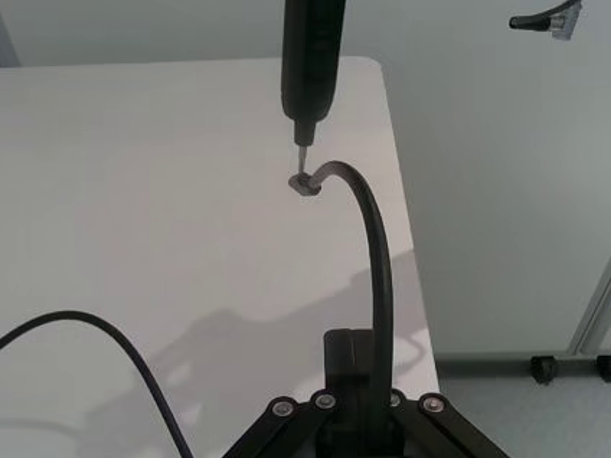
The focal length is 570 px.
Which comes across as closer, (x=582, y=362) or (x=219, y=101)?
(x=219, y=101)

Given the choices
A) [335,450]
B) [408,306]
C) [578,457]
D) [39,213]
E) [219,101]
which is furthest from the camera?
[578,457]

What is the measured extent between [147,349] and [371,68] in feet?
1.44

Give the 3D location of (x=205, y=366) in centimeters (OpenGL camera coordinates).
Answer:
(-6.3, -8.7, -35.9)

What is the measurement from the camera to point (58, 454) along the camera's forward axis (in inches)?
12.49

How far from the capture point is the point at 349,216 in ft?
1.53

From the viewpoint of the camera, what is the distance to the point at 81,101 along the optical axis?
634 mm

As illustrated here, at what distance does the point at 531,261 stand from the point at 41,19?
2.827 feet

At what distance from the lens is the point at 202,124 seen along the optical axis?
23.33 inches

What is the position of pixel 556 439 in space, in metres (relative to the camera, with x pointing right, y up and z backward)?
(0.531, -0.446, -1.142)

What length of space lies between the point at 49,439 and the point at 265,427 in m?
0.24

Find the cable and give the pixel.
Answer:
(379, 261)

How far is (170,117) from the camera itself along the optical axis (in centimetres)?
60.5

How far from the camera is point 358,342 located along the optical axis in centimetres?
16.4

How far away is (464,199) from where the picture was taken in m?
0.94

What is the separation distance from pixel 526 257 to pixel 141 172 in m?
0.74

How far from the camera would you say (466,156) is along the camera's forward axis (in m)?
0.88

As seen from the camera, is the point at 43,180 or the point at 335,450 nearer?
the point at 335,450
